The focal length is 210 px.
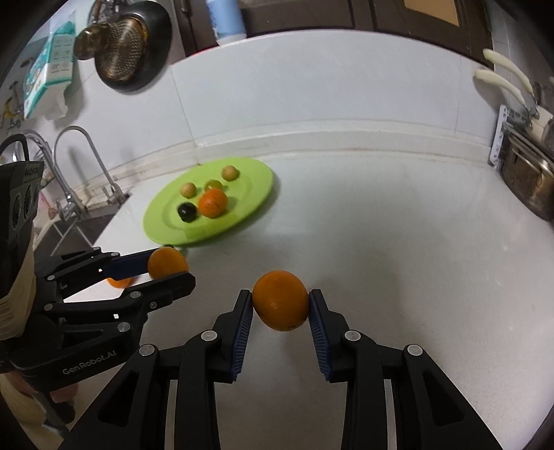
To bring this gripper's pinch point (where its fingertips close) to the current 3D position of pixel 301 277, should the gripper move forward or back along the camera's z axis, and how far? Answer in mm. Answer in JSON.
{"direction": "forward", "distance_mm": 74}

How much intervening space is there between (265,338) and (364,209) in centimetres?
19.3

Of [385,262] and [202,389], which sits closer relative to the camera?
[202,389]

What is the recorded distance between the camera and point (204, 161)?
431mm

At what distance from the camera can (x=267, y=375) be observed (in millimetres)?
143

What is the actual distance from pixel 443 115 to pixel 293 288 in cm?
47.0

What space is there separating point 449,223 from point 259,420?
0.301 metres

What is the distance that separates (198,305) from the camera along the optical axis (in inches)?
7.73

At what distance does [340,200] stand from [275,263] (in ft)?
0.416

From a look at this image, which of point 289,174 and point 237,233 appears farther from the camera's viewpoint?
point 289,174

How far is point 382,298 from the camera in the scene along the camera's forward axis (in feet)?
0.565

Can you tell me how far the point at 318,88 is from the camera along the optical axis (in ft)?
1.023

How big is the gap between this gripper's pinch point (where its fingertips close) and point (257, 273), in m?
0.088

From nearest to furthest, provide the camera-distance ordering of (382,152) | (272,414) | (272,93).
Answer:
1. (272,414)
2. (272,93)
3. (382,152)

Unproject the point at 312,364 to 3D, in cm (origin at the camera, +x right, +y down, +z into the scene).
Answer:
(2.5, 9.8, 14.4)

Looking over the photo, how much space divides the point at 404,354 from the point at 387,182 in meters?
0.288

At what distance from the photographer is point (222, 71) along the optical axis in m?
0.296

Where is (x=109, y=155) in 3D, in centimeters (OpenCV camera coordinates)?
(-48.9, -23.6, 43.1)

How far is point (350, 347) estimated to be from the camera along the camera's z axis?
0.069 metres

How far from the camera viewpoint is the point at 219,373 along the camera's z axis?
6.3 centimetres

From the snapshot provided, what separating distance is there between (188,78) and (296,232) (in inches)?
14.48

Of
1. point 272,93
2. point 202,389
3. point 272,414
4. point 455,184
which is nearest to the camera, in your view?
point 202,389

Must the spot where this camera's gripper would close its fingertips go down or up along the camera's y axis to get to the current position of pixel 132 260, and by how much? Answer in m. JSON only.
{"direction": "up", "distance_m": 0.019}

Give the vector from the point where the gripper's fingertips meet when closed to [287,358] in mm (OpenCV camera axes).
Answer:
(5, 59, 22)

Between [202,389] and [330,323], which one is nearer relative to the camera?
[202,389]

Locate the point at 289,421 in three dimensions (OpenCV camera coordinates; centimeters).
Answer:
(0.7, 13.4, 11.4)

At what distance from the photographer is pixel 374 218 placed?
0.797 ft
